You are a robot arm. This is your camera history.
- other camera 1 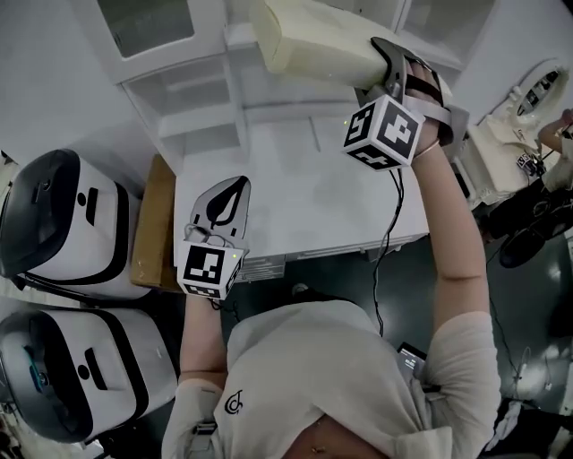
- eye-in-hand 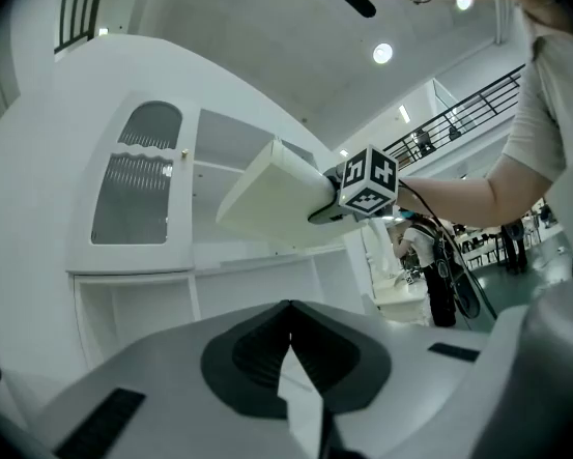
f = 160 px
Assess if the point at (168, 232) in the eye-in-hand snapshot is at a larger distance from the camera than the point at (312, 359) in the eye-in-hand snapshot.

yes

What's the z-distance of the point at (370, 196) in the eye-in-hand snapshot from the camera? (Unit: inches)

8.5

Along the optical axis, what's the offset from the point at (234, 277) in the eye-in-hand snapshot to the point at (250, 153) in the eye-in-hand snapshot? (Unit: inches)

7.1

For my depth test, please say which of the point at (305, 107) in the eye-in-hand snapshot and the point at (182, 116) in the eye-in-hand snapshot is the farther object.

point at (305, 107) in the eye-in-hand snapshot

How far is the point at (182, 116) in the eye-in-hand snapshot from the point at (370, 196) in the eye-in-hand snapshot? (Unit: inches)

24.5

